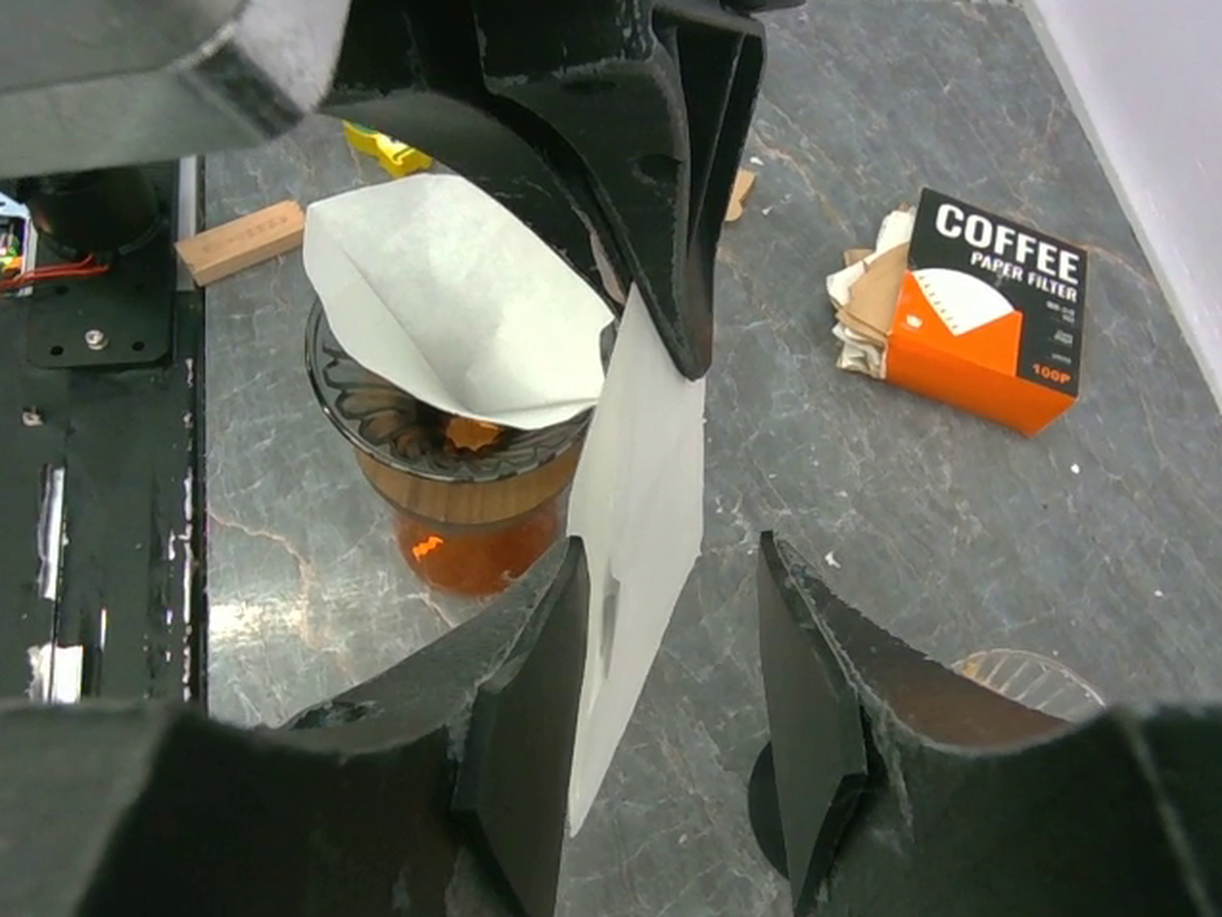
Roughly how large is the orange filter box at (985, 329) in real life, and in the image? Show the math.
True size ~ 13.9 cm
Edge pixels: (957, 406), (1025, 226)
Size in pixels = sqrt((1025 - 957)**2 + (406 - 226)**2) = 192 px
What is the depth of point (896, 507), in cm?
53.7
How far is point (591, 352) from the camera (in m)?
0.274
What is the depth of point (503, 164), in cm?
13.8
